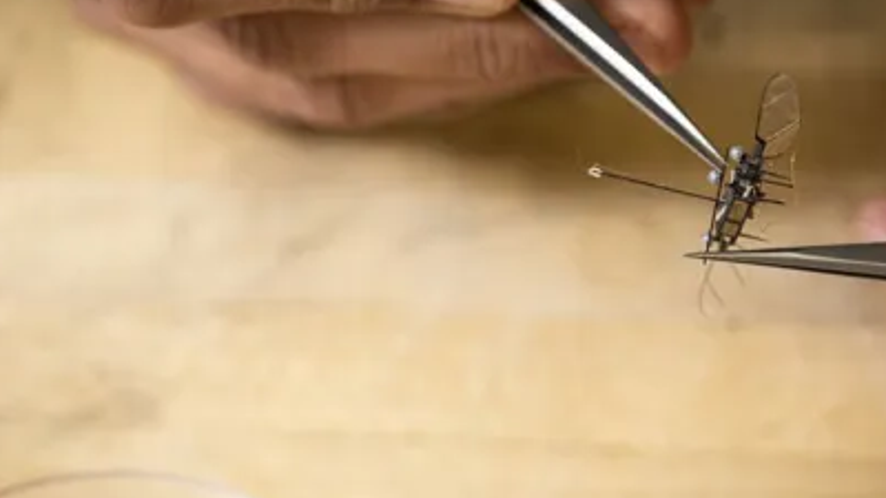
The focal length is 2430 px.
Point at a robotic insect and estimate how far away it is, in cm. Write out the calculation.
Pixel: (745, 169)
Opposite edges: (703, 240), (798, 91)
Size in the image = √((798 − 703)² + (240 − 91)²) = 177 px
Real size ≈ 2.8 cm
Depth = focal length × real size ÷ size in the image = 2430 × 2.8 ÷ 177 = 38.4 cm
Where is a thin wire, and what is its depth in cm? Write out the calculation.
Pixel: (641, 182)
Opposite edges: (590, 169), (714, 200)
Size in the image = √((714 − 590)² + (200 − 169)²) = 128 px
Real size ≈ 2.3 cm
Depth = focal length × real size ÷ size in the image = 2430 × 2.3 ÷ 128 = 43.7 cm
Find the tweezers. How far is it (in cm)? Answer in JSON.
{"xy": [864, 262], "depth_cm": 36.8}
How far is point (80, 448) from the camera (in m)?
0.421
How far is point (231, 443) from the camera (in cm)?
42.0
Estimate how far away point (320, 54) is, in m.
0.439
